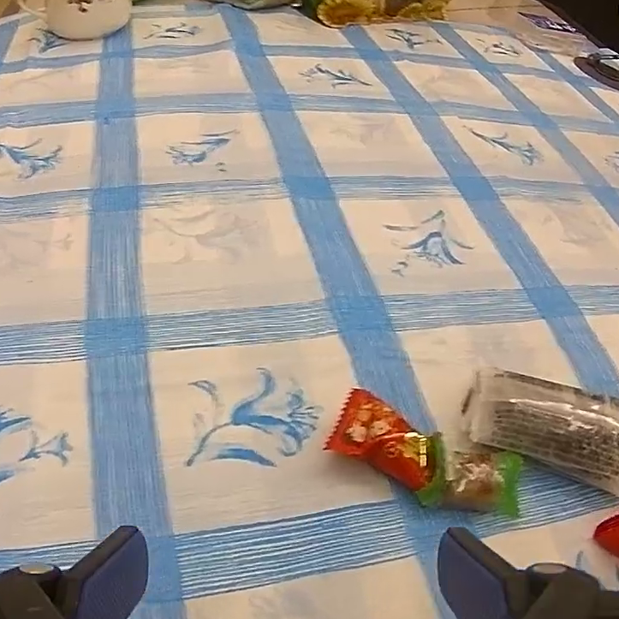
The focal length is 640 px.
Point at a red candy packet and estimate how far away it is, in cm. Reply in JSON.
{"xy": [375, 433], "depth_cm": 25.0}
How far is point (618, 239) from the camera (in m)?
0.399
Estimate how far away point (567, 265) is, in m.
0.368
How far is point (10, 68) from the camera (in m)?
0.462
